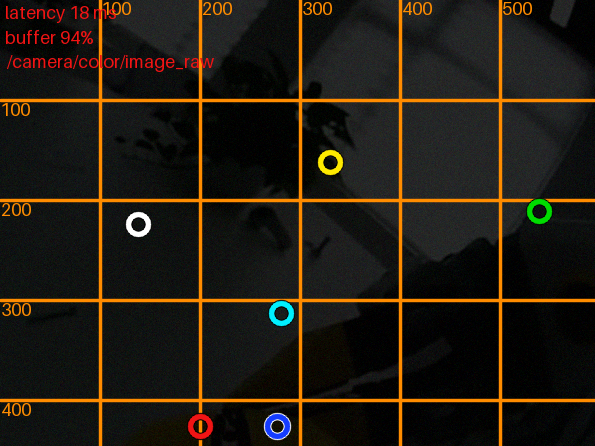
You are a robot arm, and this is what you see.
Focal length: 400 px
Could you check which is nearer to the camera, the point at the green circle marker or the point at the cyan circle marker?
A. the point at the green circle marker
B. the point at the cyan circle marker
B.
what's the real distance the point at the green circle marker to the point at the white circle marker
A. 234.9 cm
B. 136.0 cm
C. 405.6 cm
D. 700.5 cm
A.
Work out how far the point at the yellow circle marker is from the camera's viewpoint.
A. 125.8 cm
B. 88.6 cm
B.
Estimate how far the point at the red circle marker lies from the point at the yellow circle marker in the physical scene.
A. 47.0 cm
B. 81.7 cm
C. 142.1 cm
B.
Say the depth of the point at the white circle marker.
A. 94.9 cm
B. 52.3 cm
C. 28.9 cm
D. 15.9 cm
B.
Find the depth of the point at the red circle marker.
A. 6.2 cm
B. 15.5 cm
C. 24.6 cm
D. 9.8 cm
D.
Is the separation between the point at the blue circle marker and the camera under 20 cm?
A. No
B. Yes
B.
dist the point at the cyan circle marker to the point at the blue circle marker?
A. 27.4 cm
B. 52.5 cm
B.
